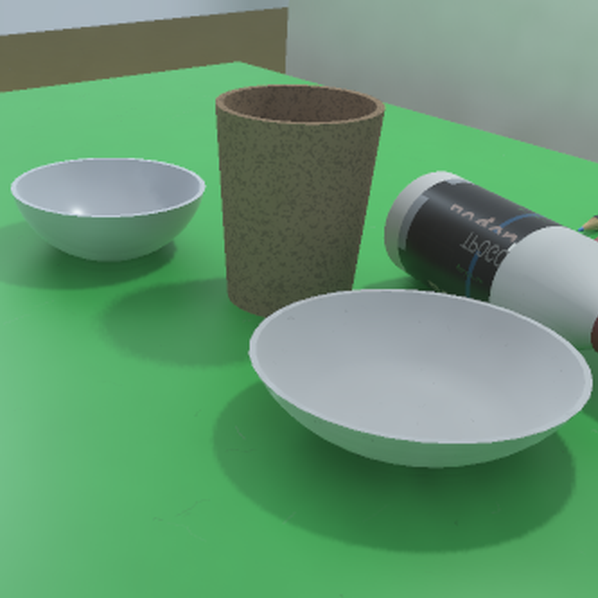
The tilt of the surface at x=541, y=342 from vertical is 32°.
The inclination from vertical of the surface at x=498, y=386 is 56°.
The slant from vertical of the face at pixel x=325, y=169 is 5°.
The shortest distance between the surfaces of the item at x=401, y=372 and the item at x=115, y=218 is 131 millimetres.
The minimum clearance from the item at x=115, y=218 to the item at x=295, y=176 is 32 millimetres.
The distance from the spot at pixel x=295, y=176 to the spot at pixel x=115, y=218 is 119 millimetres.
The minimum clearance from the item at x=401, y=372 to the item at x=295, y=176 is 37 millimetres.
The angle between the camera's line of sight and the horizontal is 24°.
